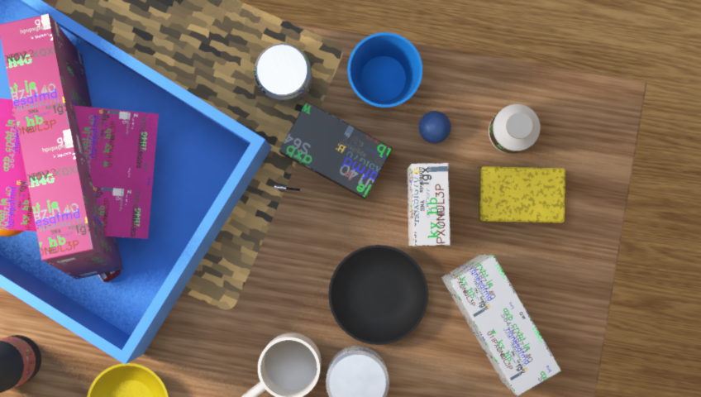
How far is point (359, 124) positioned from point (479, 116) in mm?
148

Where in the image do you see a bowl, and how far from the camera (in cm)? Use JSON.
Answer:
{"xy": [378, 294], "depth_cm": 212.6}

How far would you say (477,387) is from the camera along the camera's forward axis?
2.13 metres

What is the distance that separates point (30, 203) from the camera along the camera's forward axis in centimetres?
193.6

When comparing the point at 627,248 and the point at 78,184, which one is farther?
the point at 627,248

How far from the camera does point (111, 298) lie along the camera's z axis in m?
2.13

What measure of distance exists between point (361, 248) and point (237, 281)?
6.29 inches

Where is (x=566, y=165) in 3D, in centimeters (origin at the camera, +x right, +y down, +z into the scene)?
(26.7, -4.1, 213.4)

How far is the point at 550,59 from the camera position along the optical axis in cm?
295.3

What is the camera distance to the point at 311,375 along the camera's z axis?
2124 millimetres

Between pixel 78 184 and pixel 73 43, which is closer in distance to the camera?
pixel 78 184

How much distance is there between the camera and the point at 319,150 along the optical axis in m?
2.06

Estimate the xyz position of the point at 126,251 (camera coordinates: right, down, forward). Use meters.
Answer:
(-0.275, 0.065, 2.128)

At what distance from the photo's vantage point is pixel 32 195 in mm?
1883

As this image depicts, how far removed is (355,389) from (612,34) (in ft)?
3.78

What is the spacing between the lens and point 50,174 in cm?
188.6

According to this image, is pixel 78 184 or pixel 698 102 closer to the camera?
pixel 78 184

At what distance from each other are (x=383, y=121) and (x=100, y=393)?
481 mm

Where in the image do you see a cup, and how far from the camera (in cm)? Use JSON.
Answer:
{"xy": [384, 69], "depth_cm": 213.3}
